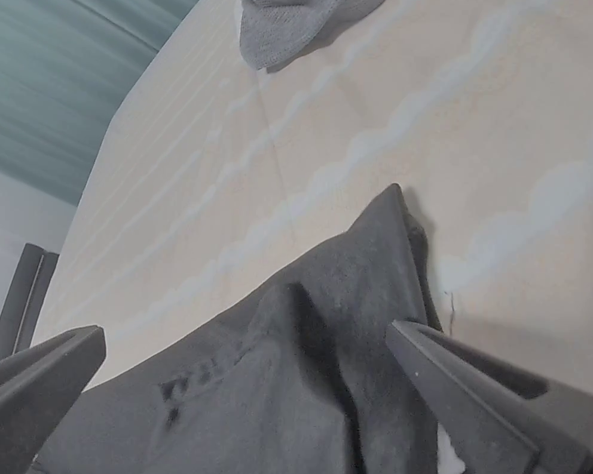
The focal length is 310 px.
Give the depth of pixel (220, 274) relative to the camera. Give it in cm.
21.1 cm
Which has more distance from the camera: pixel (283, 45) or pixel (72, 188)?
Pixel (72, 188)
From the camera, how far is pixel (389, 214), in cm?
12.3 cm
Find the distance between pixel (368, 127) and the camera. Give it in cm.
16.1 cm
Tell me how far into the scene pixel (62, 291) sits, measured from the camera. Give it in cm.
61.1 cm
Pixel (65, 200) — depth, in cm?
210.0 cm
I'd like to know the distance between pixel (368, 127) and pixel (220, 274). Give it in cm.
13.4 cm
